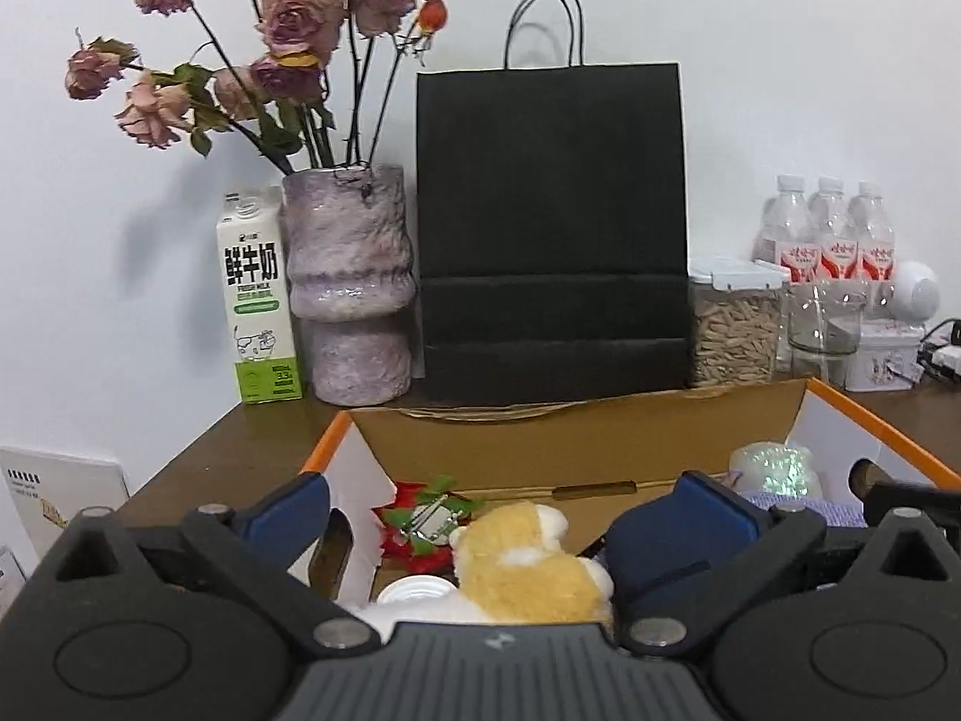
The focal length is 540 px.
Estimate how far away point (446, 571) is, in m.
0.27
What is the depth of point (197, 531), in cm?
8.1
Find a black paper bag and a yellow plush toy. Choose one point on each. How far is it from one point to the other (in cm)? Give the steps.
Black paper bag: at (550, 234), depth ≈ 49.8 cm
Yellow plush toy: at (528, 560), depth ≈ 21.1 cm
Difference in the image plane ≈ 19.3 cm
Depth difference = 49.8 - 21.1 = 28.7 cm
Distance = √(difference in the image plane² + depth difference²) = √(19.3² + 28.7²) = 34.6 cm
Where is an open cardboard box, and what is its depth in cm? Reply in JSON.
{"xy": [333, 437], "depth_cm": 30.6}
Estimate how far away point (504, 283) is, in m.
0.51
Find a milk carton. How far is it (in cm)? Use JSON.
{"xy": [257, 299], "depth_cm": 53.9}
